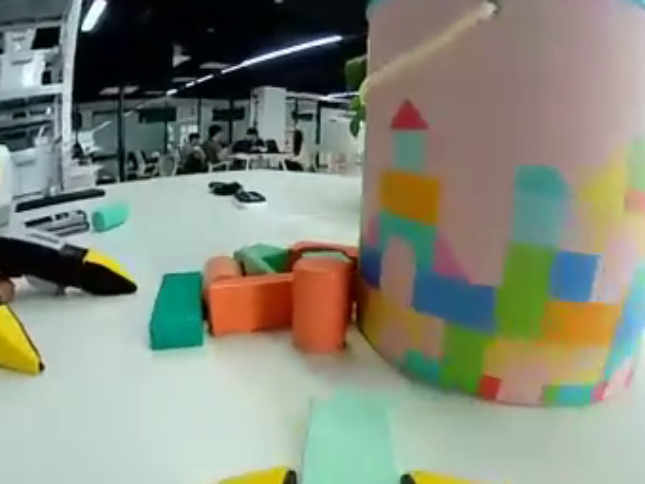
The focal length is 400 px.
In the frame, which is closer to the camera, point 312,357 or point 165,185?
point 312,357

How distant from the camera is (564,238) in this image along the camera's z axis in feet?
0.437

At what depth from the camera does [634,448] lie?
0.114 m

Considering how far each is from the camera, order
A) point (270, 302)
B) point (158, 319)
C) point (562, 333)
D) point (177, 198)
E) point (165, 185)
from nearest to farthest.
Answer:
point (562, 333), point (158, 319), point (270, 302), point (177, 198), point (165, 185)

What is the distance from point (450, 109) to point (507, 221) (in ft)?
0.163

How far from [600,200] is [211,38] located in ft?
18.274

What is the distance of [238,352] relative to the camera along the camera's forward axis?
20.0 centimetres

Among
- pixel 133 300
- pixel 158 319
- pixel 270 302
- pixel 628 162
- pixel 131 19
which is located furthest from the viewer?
pixel 131 19

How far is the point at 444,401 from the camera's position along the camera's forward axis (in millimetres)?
160

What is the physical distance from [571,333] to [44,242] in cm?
33.9

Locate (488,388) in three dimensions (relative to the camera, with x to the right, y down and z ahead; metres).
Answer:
(0.074, 0.063, 0.157)

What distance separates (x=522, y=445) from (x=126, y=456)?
0.154 meters

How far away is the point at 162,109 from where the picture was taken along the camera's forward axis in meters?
5.615

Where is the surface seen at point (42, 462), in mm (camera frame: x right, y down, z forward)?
(-108, 79, 106)

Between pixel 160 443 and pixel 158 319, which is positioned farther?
pixel 158 319

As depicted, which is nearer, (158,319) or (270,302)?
(158,319)

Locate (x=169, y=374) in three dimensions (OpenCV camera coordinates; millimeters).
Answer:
(-75, 63, 176)

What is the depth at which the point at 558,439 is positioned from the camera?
128mm

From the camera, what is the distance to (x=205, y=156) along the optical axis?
5.903m

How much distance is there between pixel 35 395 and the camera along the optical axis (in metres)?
0.144

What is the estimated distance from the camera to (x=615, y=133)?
0.391ft

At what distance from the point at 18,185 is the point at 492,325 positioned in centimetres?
234.7

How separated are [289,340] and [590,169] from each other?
0.171m
